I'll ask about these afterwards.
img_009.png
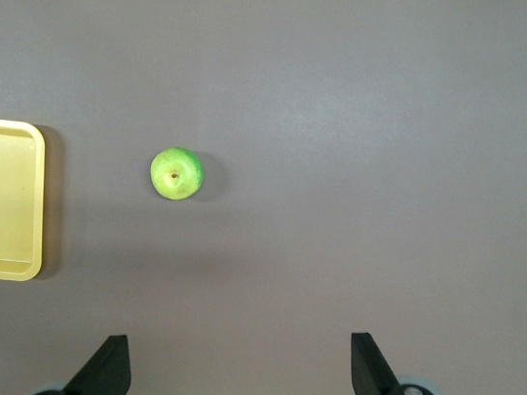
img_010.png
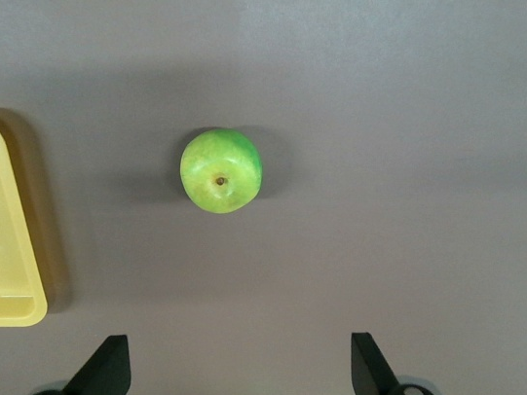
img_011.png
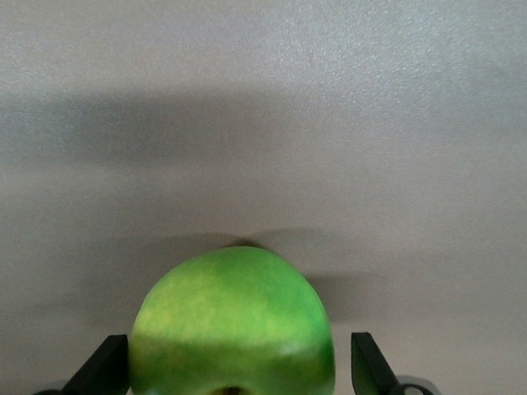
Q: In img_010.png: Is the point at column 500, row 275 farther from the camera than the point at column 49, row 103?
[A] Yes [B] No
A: A
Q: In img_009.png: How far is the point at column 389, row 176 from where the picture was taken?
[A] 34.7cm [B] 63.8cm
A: B
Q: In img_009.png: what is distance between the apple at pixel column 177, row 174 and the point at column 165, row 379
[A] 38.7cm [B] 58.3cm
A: A
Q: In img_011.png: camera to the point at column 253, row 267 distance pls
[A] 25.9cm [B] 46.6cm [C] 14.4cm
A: C
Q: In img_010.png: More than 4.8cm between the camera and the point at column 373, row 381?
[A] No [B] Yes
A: B
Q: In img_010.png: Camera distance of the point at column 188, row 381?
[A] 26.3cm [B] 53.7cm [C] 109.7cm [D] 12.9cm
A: B
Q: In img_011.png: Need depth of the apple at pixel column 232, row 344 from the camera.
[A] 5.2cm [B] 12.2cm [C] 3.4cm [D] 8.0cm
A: B
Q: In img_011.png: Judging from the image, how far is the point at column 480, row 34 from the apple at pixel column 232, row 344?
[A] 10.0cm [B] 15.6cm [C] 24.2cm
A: B
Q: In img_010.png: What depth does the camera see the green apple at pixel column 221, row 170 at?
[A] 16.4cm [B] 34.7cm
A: B
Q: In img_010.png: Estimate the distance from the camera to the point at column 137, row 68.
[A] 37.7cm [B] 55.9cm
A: A
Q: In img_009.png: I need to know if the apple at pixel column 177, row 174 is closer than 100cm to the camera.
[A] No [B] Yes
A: B
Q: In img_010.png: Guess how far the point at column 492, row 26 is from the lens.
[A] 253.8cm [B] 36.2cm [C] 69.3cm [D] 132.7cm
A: B
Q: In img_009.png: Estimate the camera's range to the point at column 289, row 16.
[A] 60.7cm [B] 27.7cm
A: A
